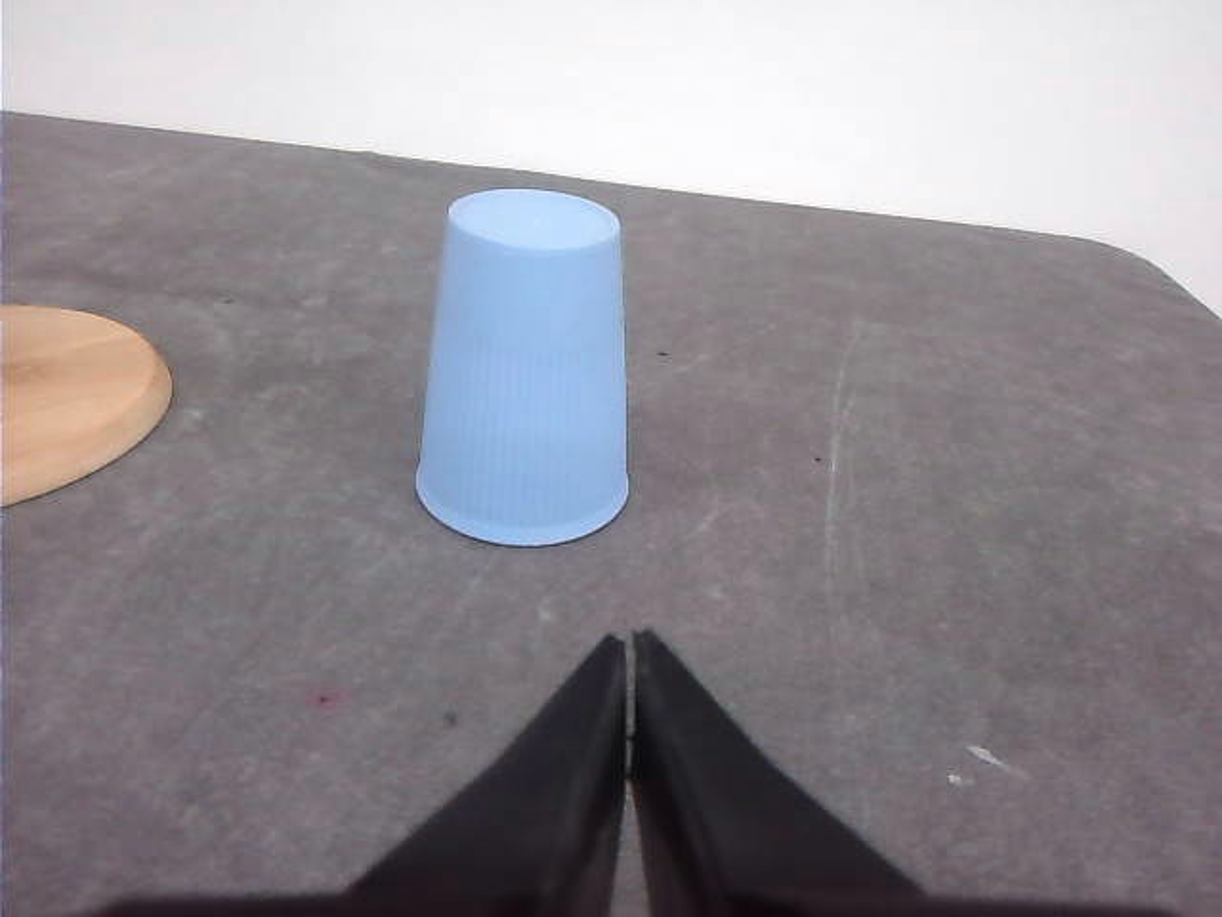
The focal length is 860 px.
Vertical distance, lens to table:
20.4 centimetres
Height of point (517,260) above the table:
10.3 centimetres
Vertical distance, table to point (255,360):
0.0 centimetres
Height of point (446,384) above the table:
5.4 centimetres
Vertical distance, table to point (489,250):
10.4 centimetres
